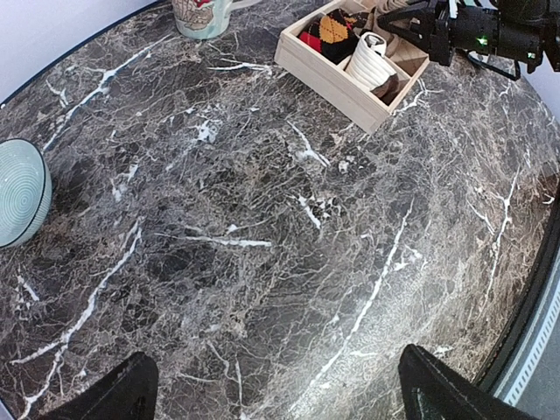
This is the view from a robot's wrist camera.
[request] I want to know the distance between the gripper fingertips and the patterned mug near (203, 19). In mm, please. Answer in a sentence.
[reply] The patterned mug near (203, 19) is 382 millimetres away.
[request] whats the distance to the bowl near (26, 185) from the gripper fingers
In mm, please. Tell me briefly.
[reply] Something like 326 millimetres.
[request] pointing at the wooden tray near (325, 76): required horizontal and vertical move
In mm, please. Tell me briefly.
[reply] 58 millimetres to the right and 100 millimetres up, roughly.
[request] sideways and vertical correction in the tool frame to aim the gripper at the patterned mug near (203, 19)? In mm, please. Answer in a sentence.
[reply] Aligning the claw with the patterned mug near (203, 19) in gripper coordinates takes 92 millimetres to the left and 178 millimetres up.
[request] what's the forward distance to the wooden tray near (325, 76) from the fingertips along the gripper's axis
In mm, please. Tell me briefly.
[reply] 298 millimetres from the fingertips.
